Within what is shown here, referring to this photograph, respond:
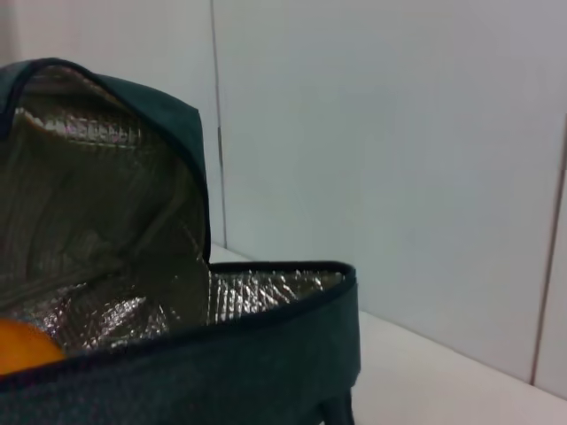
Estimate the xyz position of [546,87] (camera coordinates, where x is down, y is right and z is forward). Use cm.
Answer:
(-7.2, 14.6, 30.9)

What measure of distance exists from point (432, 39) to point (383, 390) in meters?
0.252

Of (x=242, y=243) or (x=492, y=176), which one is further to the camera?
(x=242, y=243)

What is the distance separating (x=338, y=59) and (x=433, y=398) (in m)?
0.262

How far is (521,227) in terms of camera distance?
0.348 m

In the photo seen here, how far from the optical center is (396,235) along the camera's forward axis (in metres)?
0.429

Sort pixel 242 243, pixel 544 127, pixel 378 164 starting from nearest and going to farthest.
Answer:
pixel 544 127
pixel 378 164
pixel 242 243

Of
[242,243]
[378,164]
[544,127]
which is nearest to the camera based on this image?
[544,127]

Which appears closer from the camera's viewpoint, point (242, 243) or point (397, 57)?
point (397, 57)

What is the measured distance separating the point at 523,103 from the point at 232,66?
288 millimetres

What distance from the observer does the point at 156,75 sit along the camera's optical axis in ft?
2.124

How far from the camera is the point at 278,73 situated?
469 millimetres

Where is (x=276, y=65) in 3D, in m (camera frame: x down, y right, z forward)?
(-0.129, -0.011, 0.468)

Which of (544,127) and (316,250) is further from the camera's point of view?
(316,250)

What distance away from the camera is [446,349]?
1.437ft

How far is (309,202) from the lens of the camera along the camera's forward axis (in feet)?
1.612

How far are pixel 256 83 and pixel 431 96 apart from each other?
191 millimetres

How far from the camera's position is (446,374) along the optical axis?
0.416 meters

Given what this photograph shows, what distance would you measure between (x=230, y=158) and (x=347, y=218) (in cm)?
17.1

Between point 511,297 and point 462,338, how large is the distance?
0.065 m

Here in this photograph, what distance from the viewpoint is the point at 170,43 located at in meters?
0.602

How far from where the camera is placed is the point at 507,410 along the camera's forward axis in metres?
0.378

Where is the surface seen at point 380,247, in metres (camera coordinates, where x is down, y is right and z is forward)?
(0.028, 0.076, 0.446)
